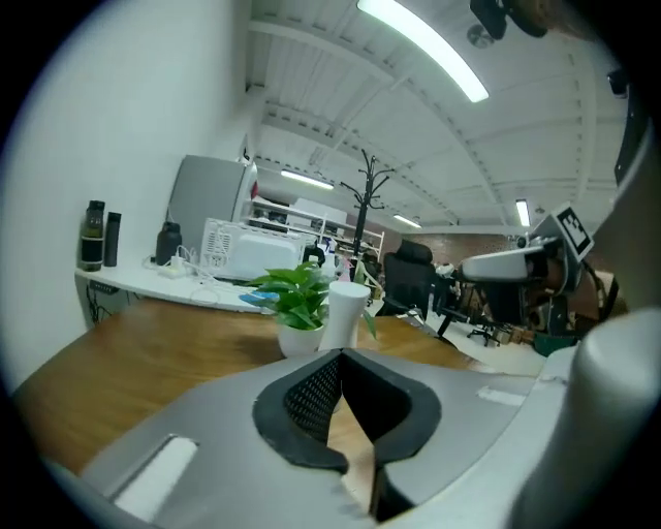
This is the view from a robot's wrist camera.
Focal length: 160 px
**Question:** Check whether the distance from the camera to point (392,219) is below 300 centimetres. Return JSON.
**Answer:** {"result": false}

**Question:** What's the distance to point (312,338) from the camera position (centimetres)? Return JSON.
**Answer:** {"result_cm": 27.5}

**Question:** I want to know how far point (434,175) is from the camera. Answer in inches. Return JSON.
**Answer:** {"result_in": 92.3}

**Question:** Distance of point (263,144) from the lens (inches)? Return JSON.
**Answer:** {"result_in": 96.3}

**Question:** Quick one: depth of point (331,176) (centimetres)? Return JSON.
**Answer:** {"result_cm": 340.2}

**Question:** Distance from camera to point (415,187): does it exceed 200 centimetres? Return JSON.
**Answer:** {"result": true}

